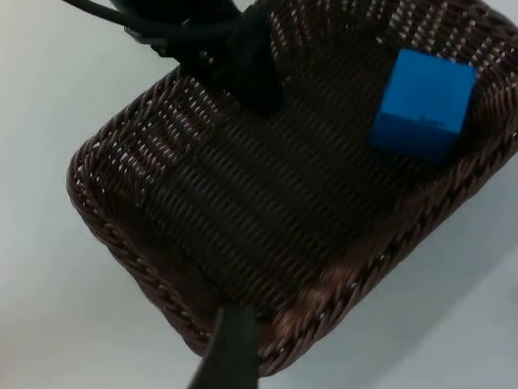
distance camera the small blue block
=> ~0.398m
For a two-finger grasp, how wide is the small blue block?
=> ~0.053m
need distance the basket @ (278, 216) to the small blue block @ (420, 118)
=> ~0.118m
